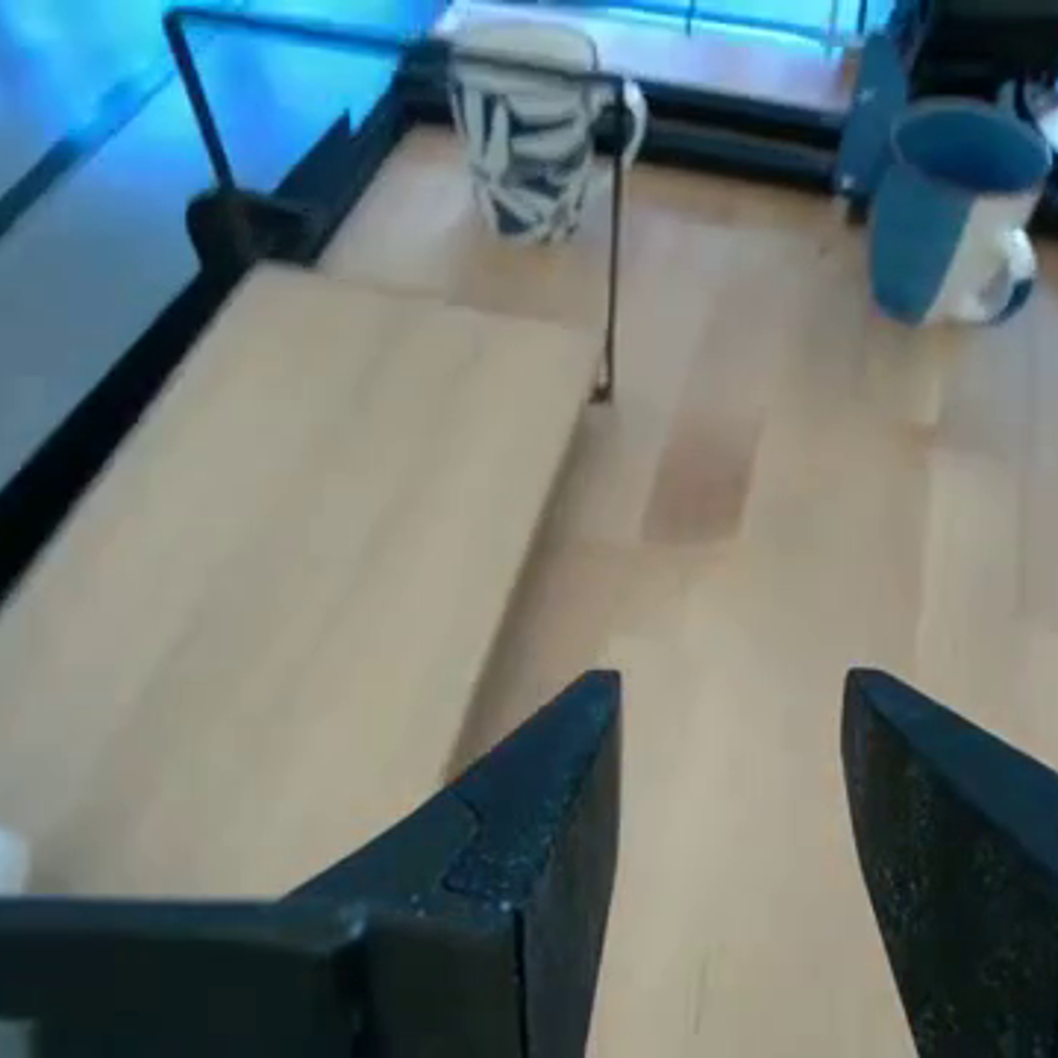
In normalised coordinates running from -1 at the left edge to +1 at the right edge, is the wooden board at (198,709)'s horizontal coordinate positive or negative? negative
Would a gripper moving from the blue mug at (968,160) to the white patterned mug at (524,116) need to go leftward in the frame? yes
A vertical partition drawn in the image halfway between the white patterned mug at (524,116) and the blue mug at (968,160) splits the picture in two. Which part holds the blue mug at (968,160): right or left? right
If you stood beside the camera facing the same way as the lens, which side is the wooden board at (198,709) on, left or right? left
